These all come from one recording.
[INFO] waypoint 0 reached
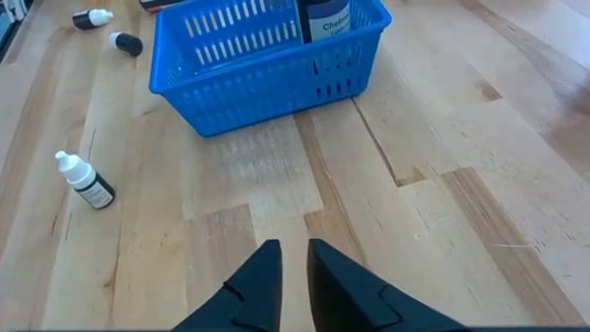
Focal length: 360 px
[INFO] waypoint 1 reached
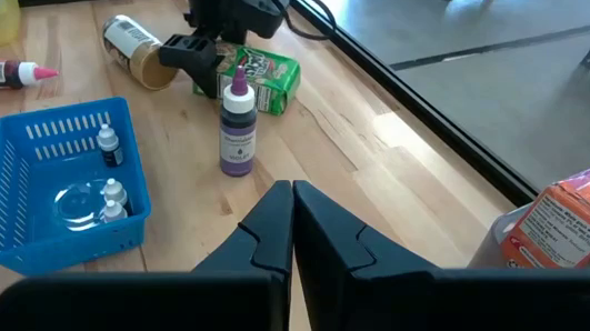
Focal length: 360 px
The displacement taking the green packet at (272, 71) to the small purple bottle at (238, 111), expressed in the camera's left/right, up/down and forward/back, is 0.03 m left, 0.06 m down and 0.13 m back.
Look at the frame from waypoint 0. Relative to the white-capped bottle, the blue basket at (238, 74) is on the right in the image.
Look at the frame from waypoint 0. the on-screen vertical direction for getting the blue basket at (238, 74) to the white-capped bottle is down
